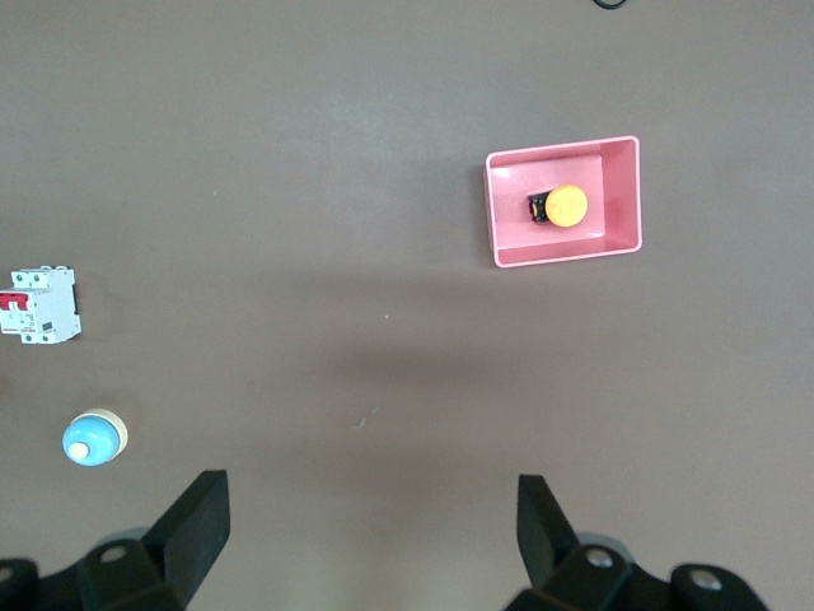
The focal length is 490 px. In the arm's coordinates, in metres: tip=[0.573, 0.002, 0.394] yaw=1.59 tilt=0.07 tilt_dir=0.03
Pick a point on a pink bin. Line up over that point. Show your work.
Pink bin: pixel (560, 255)
Where the gripper would land: (396, 296)
Error right in the picture ≈ 0.165 m
Error up in the picture ≈ 0.049 m
Picture right, in the arm's axes = (cos(yaw), sin(yaw)) = (cos(1.59), sin(1.59)) = (-0.019, 1.000)
Picture up, in the arm's axes = (-sin(yaw), cos(yaw)) = (-1.000, -0.019)
Move = error right * picture right + error up * picture up = 0.165 * (-0.019, 1.000) + 0.049 * (-1.000, -0.019) = (-0.052, 0.164) m
New position = tip + move = (0.573, 0.002) + (-0.052, 0.164) = (0.521, 0.166) m
Distance to move = sqrt((-0.052)^2 + 0.164^2) = 0.172 m
Lined up to begin with (within 0.02 m)? 0.172 >= 0.02, so no
